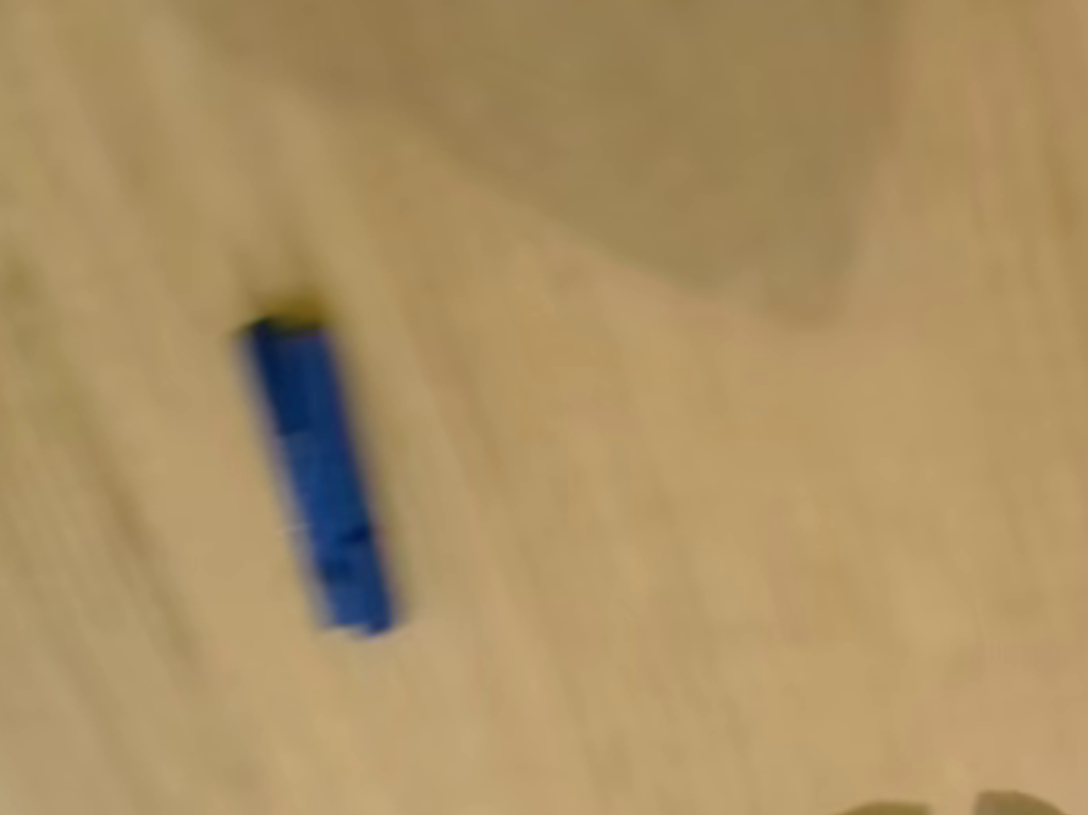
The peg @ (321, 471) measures 1.2 centimetres across.
